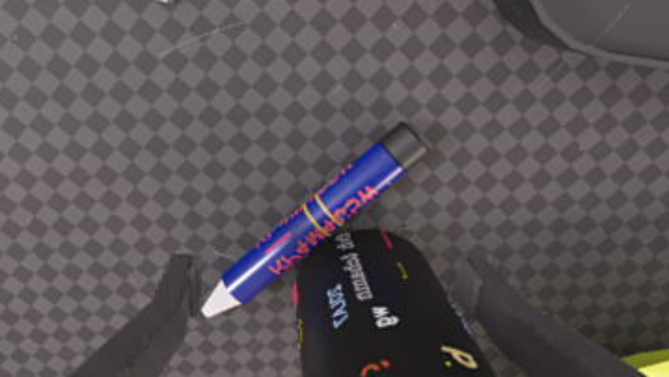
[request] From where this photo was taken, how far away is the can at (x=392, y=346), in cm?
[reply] about 16.2 cm
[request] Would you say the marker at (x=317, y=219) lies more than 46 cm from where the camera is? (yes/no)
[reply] no
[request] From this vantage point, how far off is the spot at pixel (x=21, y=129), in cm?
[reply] about 19.8 cm
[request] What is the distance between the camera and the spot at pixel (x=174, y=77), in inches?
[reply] about 7.9 in
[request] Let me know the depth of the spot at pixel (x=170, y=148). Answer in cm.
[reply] about 21.1 cm
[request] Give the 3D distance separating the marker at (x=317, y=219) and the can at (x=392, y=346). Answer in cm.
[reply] about 6.8 cm
